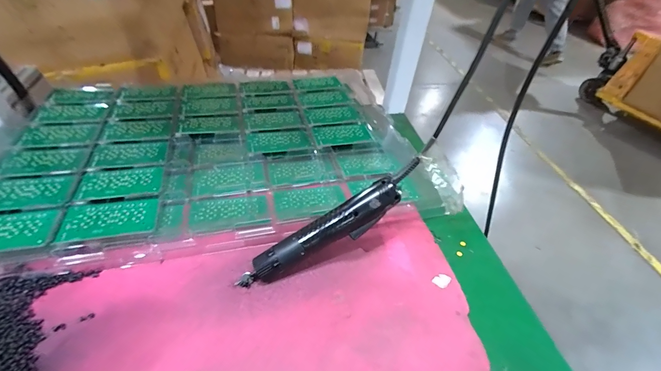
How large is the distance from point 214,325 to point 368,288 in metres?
0.181

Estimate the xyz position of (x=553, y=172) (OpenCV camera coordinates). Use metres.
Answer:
(1.335, -0.079, 1.941)

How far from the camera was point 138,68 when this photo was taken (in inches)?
37.37

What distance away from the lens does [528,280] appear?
1.308 meters

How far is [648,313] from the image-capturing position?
46.64 inches

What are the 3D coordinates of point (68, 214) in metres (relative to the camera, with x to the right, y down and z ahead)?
(-0.336, 0.037, 0.415)

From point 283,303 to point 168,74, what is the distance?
863mm

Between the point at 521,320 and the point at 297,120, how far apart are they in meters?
0.471

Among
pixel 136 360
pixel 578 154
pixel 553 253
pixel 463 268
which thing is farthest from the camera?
pixel 578 154

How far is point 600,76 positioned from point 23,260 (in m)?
2.996

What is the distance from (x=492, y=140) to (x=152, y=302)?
82.37 inches

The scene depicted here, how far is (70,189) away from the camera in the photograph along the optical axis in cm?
44.6

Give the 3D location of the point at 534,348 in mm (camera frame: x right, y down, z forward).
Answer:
(233, 186, 370)

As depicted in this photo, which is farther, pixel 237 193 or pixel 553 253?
pixel 553 253

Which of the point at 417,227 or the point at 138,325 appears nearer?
the point at 138,325

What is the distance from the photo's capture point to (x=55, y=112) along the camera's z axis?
57.9 centimetres

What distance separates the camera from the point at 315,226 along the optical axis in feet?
1.287

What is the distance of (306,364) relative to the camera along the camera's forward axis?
334 mm

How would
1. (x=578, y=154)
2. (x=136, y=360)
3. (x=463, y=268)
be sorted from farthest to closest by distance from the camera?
(x=578, y=154) → (x=463, y=268) → (x=136, y=360)

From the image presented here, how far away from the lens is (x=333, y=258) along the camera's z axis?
0.427 m

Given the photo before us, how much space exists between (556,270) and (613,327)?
249 mm

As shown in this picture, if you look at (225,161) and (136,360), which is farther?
(225,161)

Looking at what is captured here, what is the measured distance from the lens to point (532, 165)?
6.571ft
